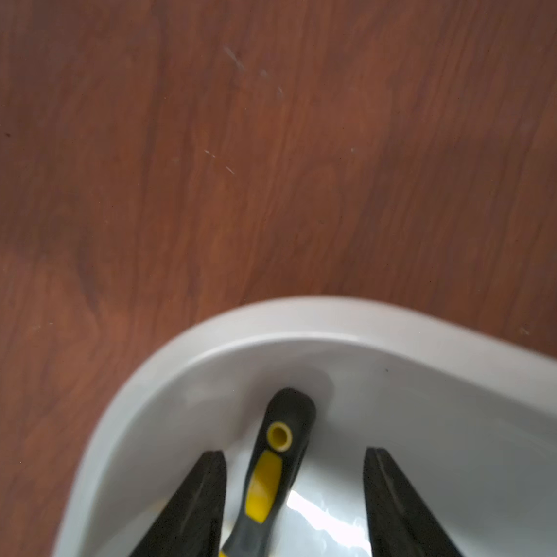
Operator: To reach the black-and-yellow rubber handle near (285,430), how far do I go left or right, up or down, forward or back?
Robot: left by 6 millimetres, up by 4 millimetres, forward by 11 millimetres
